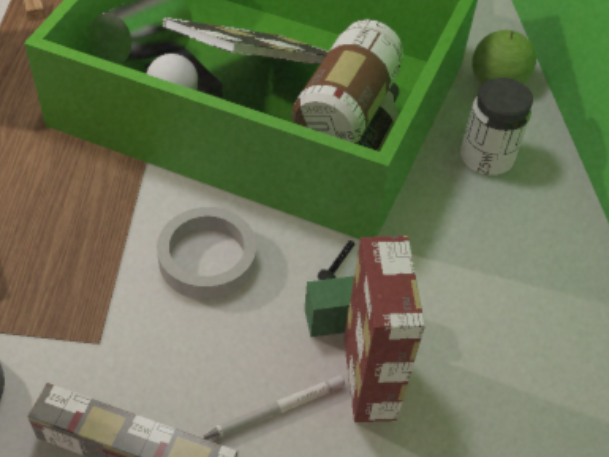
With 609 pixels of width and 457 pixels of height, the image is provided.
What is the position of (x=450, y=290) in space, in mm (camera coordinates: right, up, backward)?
(146, -62, -917)

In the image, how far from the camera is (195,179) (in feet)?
3.24

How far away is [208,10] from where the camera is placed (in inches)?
45.80

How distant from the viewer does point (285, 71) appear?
109.9cm

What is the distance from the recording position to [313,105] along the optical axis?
0.89 m

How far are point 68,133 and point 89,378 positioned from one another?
319mm

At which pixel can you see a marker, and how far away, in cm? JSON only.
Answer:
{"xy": [276, 408], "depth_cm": 81.2}

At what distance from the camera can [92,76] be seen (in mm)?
931

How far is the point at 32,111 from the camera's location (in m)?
1.04

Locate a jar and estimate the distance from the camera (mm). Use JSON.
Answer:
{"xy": [497, 125], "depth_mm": 955}

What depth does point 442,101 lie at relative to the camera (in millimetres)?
1068

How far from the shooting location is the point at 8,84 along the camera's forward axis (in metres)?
1.07

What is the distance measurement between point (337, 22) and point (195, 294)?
1.397 feet

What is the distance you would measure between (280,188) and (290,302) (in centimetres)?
12.3

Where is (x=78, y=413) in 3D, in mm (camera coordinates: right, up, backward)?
(-194, -159, -762)
